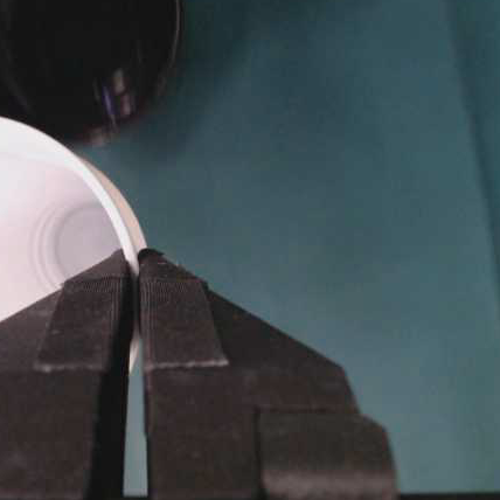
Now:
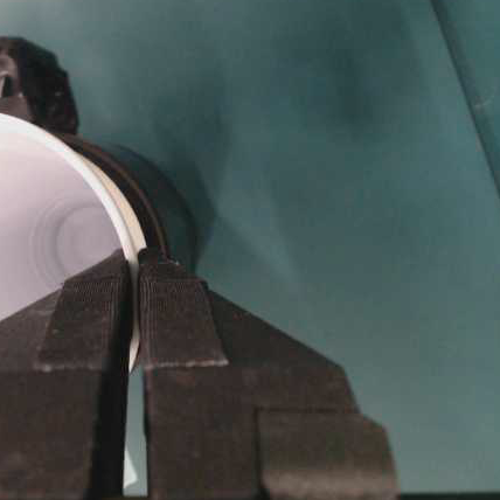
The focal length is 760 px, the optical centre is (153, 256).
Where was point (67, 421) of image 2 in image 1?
on the gripper
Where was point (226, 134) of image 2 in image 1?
out of view
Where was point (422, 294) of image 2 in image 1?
[389, 112]
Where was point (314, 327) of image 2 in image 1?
[293, 135]
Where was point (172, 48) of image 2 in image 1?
out of view
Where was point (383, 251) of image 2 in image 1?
[361, 71]
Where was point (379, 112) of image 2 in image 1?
out of view
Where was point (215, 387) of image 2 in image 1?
on the gripper
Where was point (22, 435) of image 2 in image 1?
on the gripper
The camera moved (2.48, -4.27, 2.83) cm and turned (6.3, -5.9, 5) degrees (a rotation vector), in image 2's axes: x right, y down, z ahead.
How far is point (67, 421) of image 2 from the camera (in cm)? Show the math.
Match in image 1: it moves with the camera, so can't triangulate
Depth ~ 8.1 cm
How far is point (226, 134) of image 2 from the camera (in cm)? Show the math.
Match in image 1: out of view, so can't triangulate
Depth ~ 24.8 cm
